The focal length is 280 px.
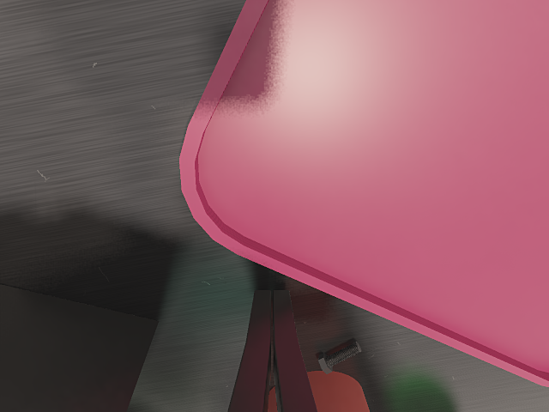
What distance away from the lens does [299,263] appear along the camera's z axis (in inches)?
5.30

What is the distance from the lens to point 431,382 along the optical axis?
0.643 feet

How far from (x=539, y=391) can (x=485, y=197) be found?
195 mm

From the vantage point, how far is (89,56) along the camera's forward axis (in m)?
0.09

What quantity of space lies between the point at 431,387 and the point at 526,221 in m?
0.14

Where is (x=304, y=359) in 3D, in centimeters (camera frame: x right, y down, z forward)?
(1.9, 9.5, 17.5)

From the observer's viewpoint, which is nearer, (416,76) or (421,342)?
(416,76)

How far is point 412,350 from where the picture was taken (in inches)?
7.02

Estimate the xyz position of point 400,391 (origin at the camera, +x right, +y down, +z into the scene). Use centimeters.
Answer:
(8.8, 13.0, 19.9)

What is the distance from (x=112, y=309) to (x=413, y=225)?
0.15 metres

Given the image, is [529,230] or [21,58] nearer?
[21,58]

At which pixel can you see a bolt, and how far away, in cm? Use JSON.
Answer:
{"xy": [337, 357], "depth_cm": 16.6}

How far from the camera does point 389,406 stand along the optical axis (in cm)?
20.6

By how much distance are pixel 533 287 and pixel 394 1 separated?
0.17m

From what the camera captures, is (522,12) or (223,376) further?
(223,376)

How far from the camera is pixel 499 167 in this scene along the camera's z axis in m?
0.12

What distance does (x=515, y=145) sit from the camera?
0.12 meters

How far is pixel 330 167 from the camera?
11.5 cm
